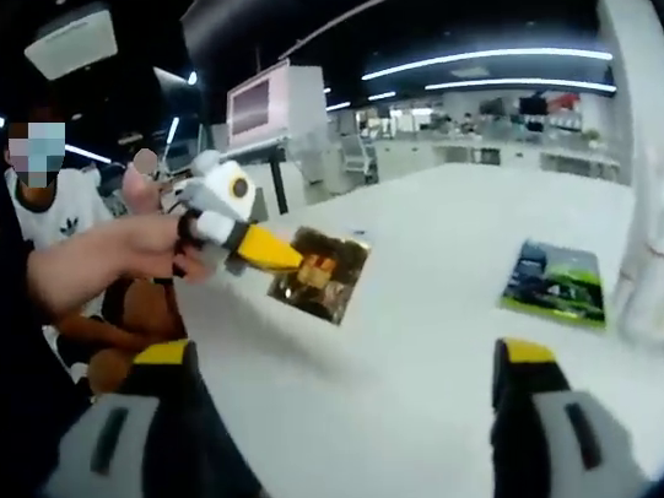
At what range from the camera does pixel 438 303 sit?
22.5 cm

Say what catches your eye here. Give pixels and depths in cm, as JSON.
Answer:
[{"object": "green booklet", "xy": [554, 279], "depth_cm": 19.5}, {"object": "white table", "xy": [406, 347], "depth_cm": 18.6}, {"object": "gold sachet", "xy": [327, 274], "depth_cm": 18.3}]

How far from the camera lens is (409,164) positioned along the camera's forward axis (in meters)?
2.628

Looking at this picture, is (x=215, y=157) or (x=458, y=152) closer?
(x=215, y=157)

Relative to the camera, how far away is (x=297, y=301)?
184mm

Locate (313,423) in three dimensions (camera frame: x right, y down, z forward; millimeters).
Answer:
(-13, 112, 137)

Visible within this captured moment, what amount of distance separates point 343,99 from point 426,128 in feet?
5.818

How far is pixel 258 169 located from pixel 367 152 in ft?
6.029

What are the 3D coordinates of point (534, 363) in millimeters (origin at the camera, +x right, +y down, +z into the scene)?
(75, 45, 67)

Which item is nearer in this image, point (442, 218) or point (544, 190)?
point (442, 218)

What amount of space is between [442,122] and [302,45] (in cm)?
277.8

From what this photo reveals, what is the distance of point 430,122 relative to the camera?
13.145 ft

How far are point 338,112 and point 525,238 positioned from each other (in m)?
5.162

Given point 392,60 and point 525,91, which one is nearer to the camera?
point 525,91

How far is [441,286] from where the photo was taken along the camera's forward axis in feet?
0.817

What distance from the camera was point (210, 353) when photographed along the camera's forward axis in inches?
8.12

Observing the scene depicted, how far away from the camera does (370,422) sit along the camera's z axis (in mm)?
132

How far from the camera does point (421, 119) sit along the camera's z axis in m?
4.063
